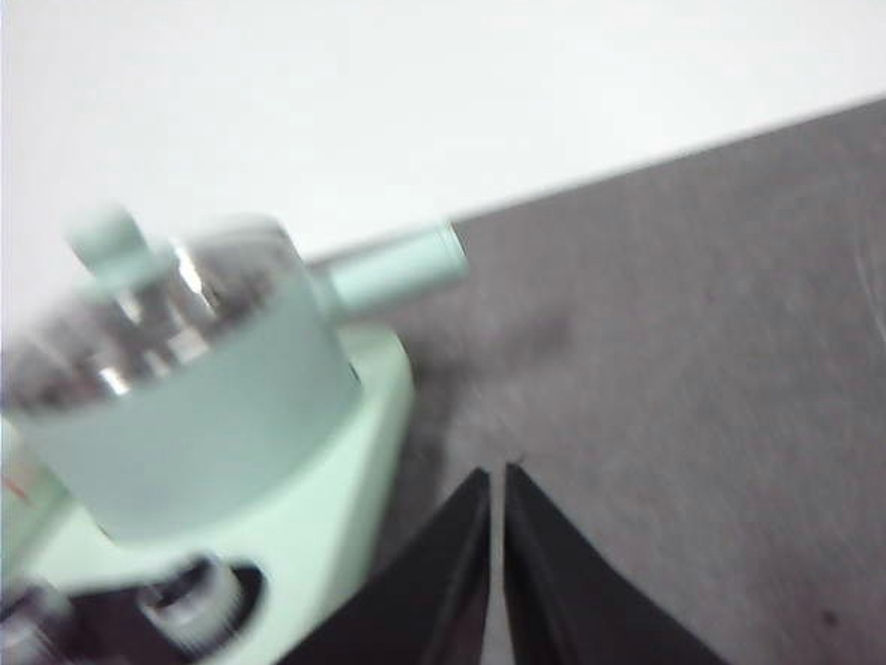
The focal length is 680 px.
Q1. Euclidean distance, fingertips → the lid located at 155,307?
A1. 27 cm from the fingertips.

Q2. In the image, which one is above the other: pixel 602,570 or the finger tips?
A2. In the image, the finger tips are above pixel 602,570.

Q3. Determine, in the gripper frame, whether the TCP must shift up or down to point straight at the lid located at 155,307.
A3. It's down.

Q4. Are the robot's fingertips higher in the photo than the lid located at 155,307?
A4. No.

